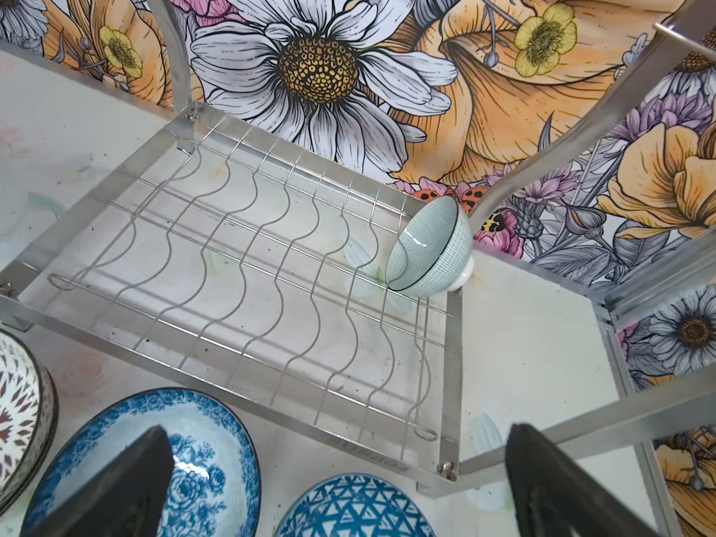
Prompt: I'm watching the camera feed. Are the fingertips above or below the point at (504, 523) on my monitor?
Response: Above.

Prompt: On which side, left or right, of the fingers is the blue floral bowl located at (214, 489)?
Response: Left.

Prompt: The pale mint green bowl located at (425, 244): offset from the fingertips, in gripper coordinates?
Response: Right by 0.103 m, down by 0.086 m, forward by 0.291 m.

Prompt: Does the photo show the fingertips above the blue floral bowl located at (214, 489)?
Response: Yes.

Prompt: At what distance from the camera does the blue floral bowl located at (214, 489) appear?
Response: Roughly 0.235 m.

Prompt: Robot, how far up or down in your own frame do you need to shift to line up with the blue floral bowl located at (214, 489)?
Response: Down by 0.156 m.

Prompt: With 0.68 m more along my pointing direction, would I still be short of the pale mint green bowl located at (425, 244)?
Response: No.

